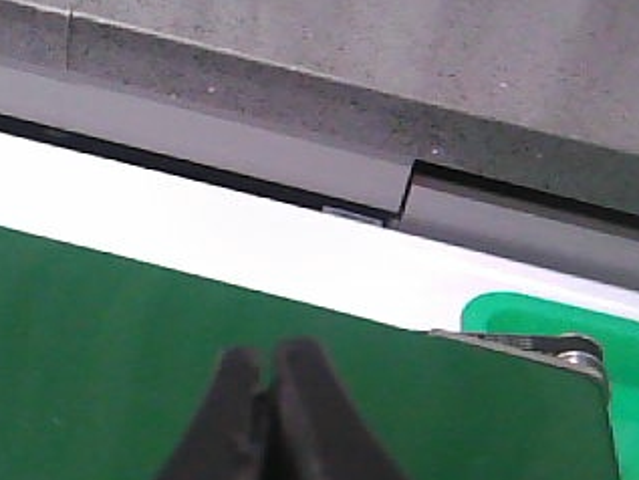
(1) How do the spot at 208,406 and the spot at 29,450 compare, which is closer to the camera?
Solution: the spot at 208,406
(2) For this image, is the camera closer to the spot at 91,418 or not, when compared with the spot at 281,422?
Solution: no
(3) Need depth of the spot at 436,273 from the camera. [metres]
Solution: 0.60m
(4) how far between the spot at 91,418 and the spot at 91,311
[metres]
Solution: 0.06m
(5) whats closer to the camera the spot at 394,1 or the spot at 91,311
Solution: the spot at 91,311
